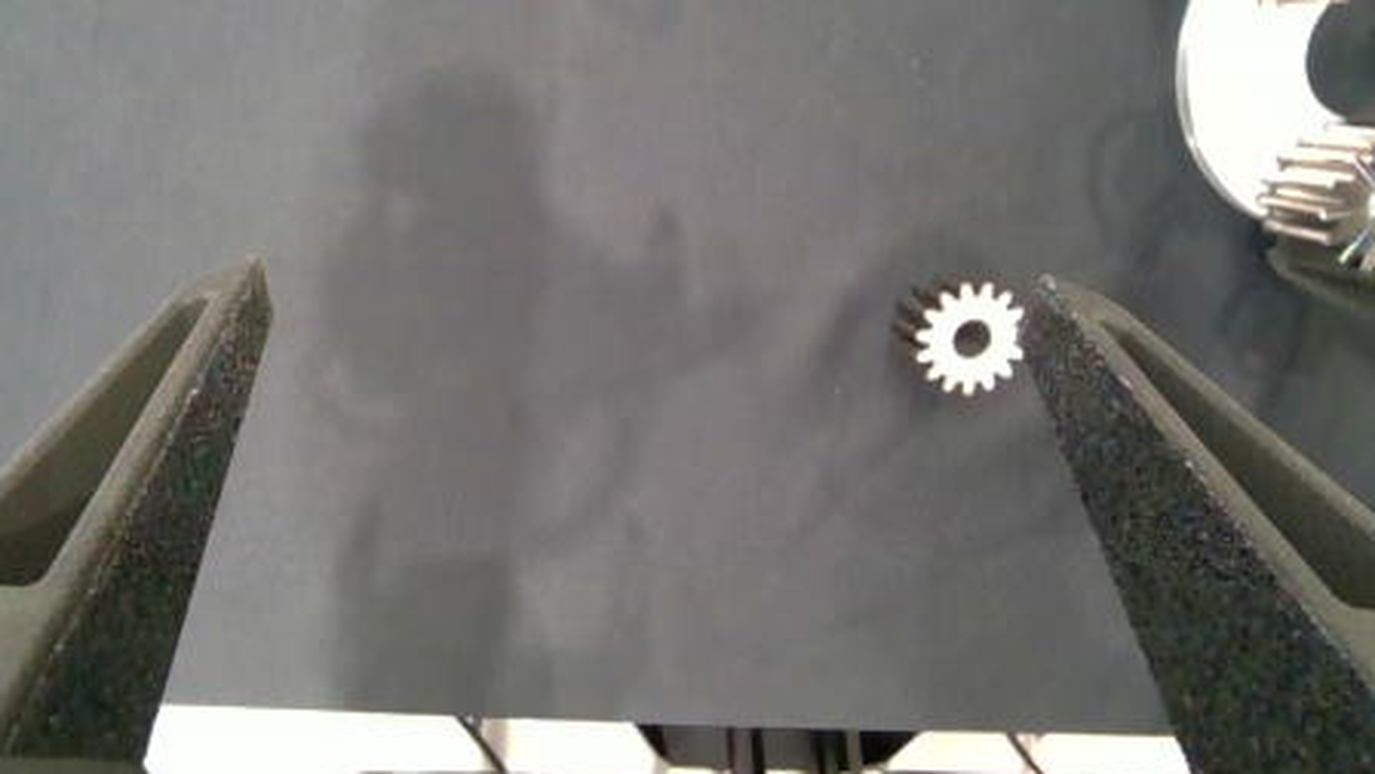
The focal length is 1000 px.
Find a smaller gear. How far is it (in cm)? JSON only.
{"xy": [956, 327], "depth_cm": 36.9}
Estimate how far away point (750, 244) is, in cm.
37.7
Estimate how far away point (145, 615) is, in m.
0.087
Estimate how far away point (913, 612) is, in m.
0.416
